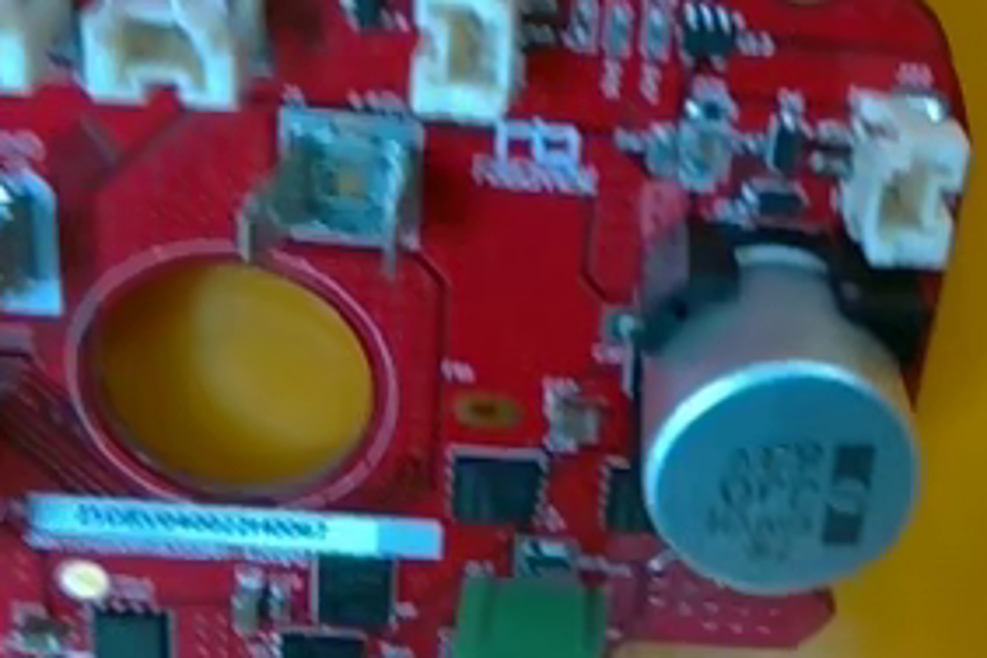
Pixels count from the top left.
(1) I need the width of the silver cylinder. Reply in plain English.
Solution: 1.5 centimetres, roughly.
